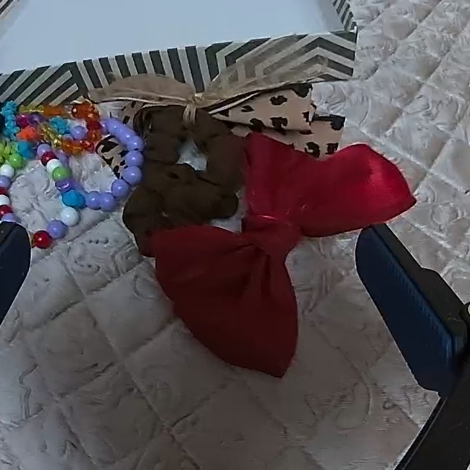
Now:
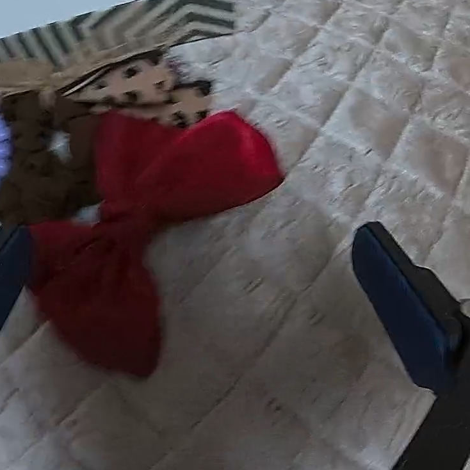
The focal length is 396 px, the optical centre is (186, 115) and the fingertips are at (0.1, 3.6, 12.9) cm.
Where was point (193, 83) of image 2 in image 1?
[329, 117]
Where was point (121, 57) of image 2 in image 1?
[269, 86]
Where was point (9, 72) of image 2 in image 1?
[148, 85]
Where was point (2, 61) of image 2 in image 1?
[134, 74]
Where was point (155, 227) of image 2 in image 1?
[296, 240]
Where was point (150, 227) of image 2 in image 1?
[293, 240]
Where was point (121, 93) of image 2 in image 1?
[267, 118]
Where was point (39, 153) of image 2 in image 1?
[176, 165]
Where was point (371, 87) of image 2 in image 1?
[467, 137]
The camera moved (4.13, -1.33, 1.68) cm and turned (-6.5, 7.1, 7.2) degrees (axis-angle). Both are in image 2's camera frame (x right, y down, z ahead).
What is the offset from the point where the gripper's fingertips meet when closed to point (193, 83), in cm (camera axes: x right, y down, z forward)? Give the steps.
Same point in image 1: (329, 117)
Lens distortion: too large to triangulate
Depth by eye ≈ 17.5 cm
Right of the camera = (x − centre x) × depth ÷ focal length = (193 − 186) × 17.5 ÷ 396 = 0.3 cm
Down from the camera = (y − centre y) × depth ÷ focal length = (83 − 115) × 17.5 ÷ 396 = -1.4 cm
Offset = (right, down, depth) − fingertips = (0.3, -1.4, 17.5) − (0.1, 3.6, 12.9) = (0.2, -5.0, 4.6) cm
Between the fingers? no
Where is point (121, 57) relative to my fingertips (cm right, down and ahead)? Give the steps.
Same point in image 1: (269, 86)
Lens distortion: small
With the camera's turn undone = (269, 86) rotated by (6.5, -7.1, -7.2) degrees = (213, 34)
Parallax in x = 213 − 121 = 92 px
Pixels from centre = 213 − 186 = 27 px
Depth = (focal length × move right − pixels from centre × move ahead) ÷ parallax = (396 × 4.13 − 27 × 1.68) ÷ 92 = (1635.48 − 45.36) ÷ 92 = 1590.12 ÷ 92 = 17.3 cm
Right of the camera = (x − centre x) × depth ÷ focal length = (121 − 186) × 17.3 ÷ 396 = -2.8 cm
Down from the camera = (y − centre y) × depth ÷ focal length = (57 − 115) × 17.3 ÷ 396 = -2.5 cm
Offset = (right, down, depth) − fingertips = (-2.8, -2.5, 17.3) − (0.1, 3.6, 12.9) = (-2.9, -6.1, 4.4) cm
Between the fingers? no
